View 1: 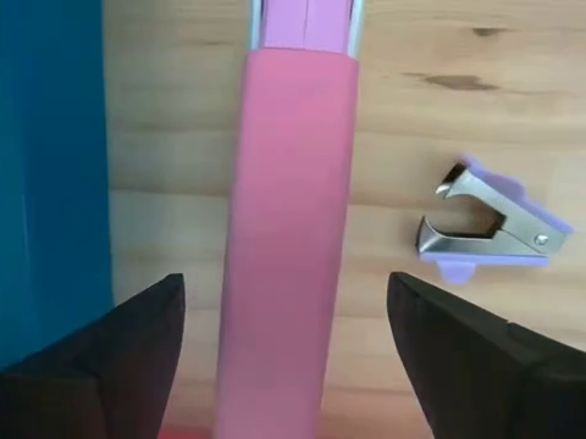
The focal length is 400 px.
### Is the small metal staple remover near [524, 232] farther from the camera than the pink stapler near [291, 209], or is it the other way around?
My answer is the small metal staple remover.

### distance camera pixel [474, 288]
17.9 centimeters, roughly.

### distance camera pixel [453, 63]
Pixel [453, 63] sits about 16.0 centimeters away.

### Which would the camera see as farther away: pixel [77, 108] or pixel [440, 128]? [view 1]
Pixel [440, 128], I'd say.

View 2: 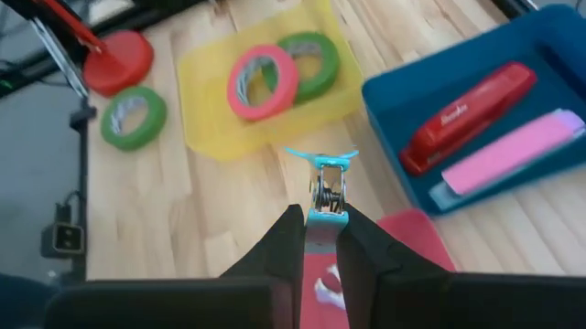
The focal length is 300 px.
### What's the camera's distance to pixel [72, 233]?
It's roughly 45.5 centimeters from the lens.

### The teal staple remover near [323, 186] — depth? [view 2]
Somewhere near 8.5 centimeters.

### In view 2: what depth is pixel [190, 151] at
Pixel [190, 151] sits about 48.5 centimeters away.

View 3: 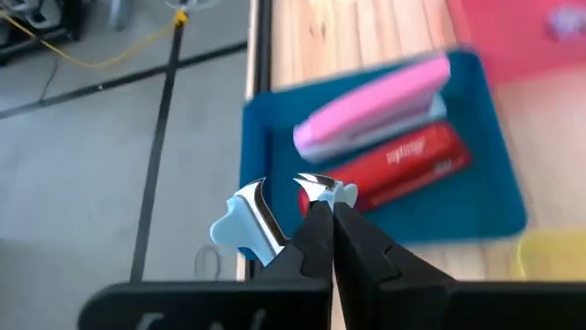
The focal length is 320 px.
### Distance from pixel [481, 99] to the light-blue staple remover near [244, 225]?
About 27.9 centimeters.

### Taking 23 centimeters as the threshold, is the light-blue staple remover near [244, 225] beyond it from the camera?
no

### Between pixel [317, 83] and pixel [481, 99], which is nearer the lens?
It looks like pixel [481, 99] is nearer.

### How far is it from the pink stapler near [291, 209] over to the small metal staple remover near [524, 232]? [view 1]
roughly 10.1 centimeters

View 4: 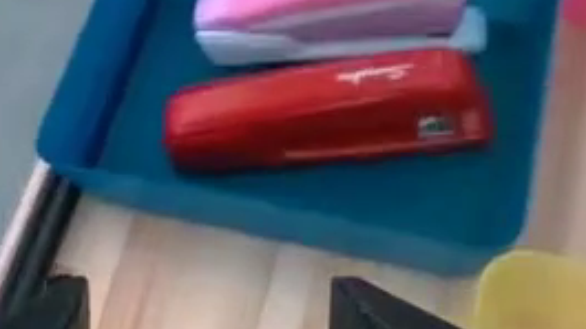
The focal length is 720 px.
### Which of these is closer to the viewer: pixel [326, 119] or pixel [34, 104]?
Pixel [326, 119], by the look of it.

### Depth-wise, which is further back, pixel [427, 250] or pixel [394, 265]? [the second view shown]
Pixel [427, 250] is the farther one.

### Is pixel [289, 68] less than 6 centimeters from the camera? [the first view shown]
no

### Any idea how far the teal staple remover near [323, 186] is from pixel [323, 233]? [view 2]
~1.6 centimeters

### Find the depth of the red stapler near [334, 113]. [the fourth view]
39.0 centimeters, roughly.

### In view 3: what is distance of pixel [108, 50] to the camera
Roughly 223.8 centimeters.

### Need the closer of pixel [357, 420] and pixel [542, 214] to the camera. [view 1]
Pretty sure it's pixel [542, 214].

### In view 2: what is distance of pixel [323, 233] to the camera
Close to 9.2 centimeters.

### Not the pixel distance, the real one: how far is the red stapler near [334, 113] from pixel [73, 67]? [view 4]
Approximately 15.6 centimeters.

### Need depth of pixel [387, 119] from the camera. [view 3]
33.6 centimeters, roughly.

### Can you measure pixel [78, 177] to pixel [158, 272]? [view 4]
About 7.4 centimeters apart.

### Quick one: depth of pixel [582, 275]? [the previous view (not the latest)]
Around 26.3 centimeters.

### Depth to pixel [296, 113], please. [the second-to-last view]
Close to 40.3 centimeters.

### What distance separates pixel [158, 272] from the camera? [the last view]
It's 41.5 centimeters away.

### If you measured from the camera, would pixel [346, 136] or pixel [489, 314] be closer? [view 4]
It's pixel [489, 314].

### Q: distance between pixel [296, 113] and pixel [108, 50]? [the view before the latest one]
The distance is about 234.4 centimeters.

